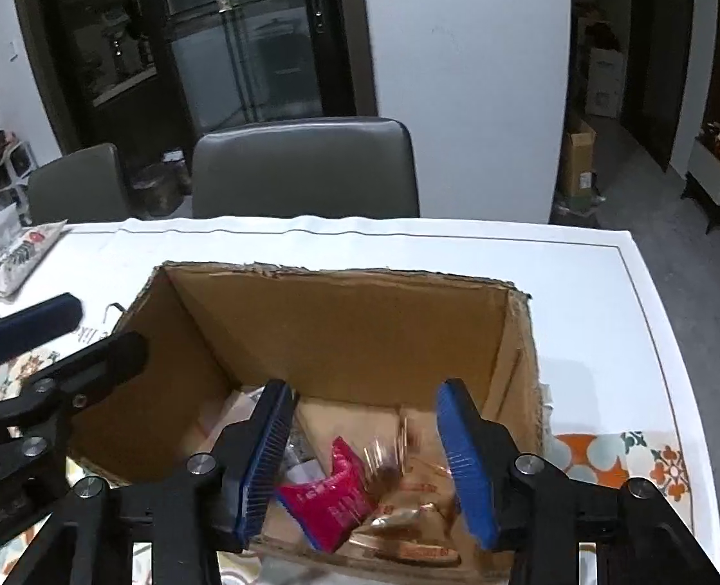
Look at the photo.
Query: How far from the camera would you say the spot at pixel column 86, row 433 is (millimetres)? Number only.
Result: 177
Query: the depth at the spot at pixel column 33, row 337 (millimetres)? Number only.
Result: 133
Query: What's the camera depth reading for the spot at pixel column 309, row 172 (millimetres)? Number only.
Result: 569
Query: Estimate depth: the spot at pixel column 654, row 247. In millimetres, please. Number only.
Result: 1461
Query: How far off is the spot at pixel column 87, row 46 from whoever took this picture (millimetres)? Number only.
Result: 1808
